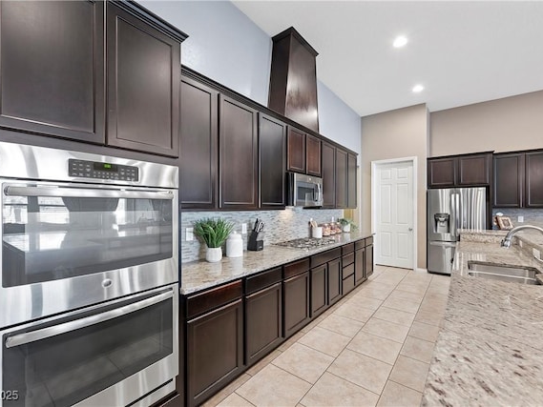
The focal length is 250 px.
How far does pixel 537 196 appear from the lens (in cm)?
450

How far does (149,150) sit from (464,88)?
18.5 feet

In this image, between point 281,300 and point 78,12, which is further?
point 281,300

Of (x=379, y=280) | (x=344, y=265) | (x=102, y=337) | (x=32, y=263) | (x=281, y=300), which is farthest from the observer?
(x=379, y=280)

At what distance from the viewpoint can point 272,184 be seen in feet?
9.17

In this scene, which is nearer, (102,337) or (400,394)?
(102,337)

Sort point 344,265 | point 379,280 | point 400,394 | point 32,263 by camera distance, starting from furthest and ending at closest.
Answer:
point 379,280, point 344,265, point 400,394, point 32,263

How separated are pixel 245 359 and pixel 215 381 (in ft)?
1.01

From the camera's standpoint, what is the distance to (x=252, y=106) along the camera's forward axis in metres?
2.53

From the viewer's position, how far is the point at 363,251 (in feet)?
14.2

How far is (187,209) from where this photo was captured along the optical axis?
1920 mm

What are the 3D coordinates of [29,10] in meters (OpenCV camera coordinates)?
(-1.01, -0.80, 1.03)

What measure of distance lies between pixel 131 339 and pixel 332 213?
4.25m

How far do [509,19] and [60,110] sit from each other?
177 inches

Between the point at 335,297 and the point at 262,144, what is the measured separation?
2.31 meters

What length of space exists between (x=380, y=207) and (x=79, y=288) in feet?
19.2

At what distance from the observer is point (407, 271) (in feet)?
17.6

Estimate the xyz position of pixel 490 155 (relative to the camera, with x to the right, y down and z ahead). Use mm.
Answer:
(4131, -901, 4717)

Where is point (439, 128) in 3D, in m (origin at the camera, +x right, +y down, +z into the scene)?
(3.82, -1.71, 5.66)

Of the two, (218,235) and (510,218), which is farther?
(510,218)

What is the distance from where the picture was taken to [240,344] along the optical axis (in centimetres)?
197

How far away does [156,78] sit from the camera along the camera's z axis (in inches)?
58.8

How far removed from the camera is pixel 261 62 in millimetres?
3154
